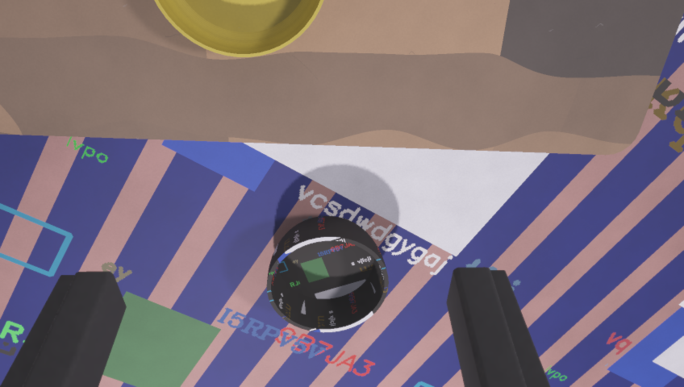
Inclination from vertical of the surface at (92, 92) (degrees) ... 90
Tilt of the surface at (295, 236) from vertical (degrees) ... 4
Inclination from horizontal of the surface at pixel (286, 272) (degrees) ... 0
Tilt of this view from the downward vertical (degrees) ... 30
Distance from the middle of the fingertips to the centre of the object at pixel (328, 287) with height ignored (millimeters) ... 104
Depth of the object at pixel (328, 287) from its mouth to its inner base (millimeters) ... 22
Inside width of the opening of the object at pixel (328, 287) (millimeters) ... 59
